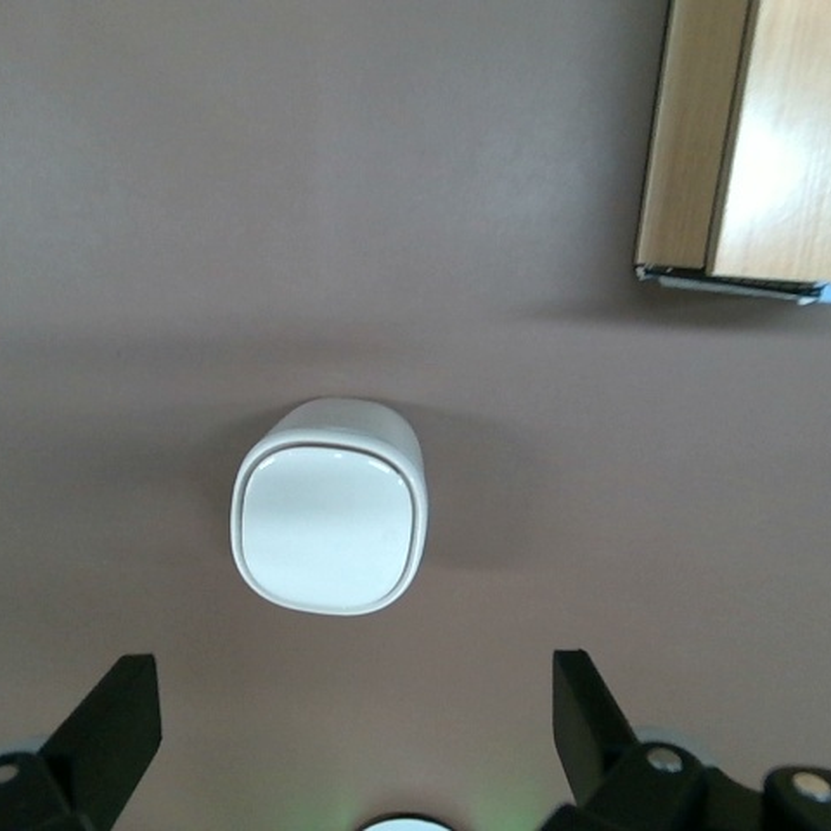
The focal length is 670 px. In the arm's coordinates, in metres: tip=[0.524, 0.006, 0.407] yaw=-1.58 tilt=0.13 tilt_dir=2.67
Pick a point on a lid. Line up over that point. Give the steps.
Lid: at (329, 515)
Spot straight below the gripper: (423, 357)
Offset right in the picture ≈ -0.060 m
Offset up in the picture ≈ -0.084 m
Picture right, in the arm's axes = (cos(yaw), sin(yaw)) = (cos(-1.58), sin(-1.58)) = (-0.009, -1.000)
Picture up, in the arm's axes = (-sin(yaw), cos(yaw)) = (1.000, -0.009)
Move = offset right × picture right + offset up × picture up = -0.060 × (-0.009, -1.000) + (-0.084) × (1.000, -0.009) = (-0.083, 0.061) m
New position = tip + move = (0.524, 0.006) + (-0.083, 0.061) = (0.441, 0.067) m
Length of the move = √((-0.083)² + 0.061²) = 0.103 m
Lined up to begin with (within 0.02 m)? 0.103 ≥ 0.02, so no
